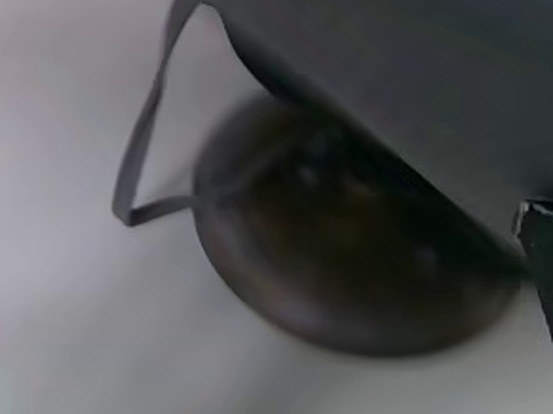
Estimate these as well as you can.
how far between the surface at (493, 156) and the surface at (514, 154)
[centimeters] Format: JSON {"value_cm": 0.4}
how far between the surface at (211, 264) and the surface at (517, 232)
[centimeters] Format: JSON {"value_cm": 18.2}
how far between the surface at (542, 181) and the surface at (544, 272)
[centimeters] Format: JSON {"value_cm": 1.3}
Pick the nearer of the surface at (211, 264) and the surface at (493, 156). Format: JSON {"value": "surface at (493, 156)"}
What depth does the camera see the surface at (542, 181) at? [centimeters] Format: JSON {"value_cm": 9.6}
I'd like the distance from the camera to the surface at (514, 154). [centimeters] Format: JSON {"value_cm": 9.5}
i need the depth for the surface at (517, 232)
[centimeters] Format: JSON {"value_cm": 11.0}
